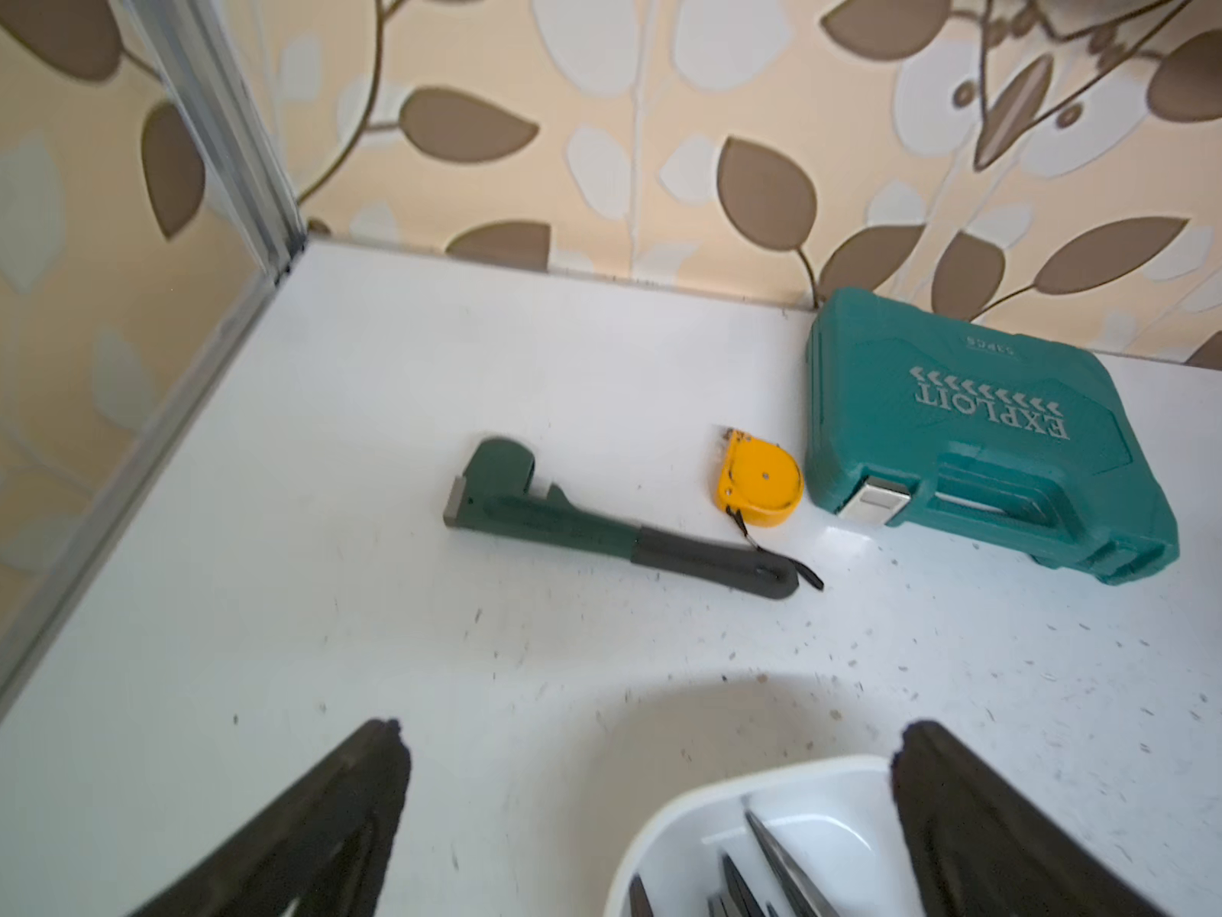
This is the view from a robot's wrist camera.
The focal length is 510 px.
If this photo were rotated a quarter turn anticlockwise, which part would the teal case at 962,412 end up in, top or bottom?
top
If this photo were mirrored left-to-right, would the dark green pipe wrench at 494,504 then appear to the right of the yellow tape measure at 758,485?
yes
If the yellow tape measure at 758,485 and the dark green pipe wrench at 494,504 are sorted by x with reverse=True, which ends up last, the yellow tape measure at 758,485 or the dark green pipe wrench at 494,504?
the dark green pipe wrench
